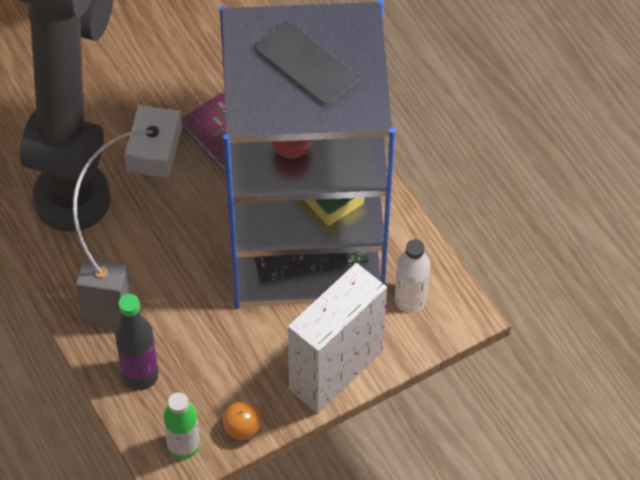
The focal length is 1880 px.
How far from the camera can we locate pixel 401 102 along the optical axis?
14.558ft

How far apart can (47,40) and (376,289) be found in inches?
25.08

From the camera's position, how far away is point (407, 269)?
304.4 centimetres

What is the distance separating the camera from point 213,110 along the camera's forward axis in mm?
3343

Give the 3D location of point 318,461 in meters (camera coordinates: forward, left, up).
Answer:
(3.936, 0.003, -0.463)

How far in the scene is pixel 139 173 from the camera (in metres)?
3.292

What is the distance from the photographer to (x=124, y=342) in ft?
9.658

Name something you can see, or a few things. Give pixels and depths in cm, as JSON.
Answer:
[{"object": "bottle", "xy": [412, 277], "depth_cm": 305.0}, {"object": "phone", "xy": [306, 63], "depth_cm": 280.0}]

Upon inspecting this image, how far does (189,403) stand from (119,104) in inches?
27.17

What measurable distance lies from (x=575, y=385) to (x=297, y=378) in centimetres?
118.6

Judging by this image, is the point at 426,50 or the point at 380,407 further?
the point at 426,50

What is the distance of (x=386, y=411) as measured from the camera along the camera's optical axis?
3999 millimetres

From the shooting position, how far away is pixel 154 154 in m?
3.251

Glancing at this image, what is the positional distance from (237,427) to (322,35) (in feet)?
2.081

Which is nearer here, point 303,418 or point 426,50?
point 303,418

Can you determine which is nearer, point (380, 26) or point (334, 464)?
point (380, 26)

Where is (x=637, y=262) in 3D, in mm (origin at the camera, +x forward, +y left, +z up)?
(4202, -708, -50)

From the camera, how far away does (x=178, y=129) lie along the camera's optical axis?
3312 mm
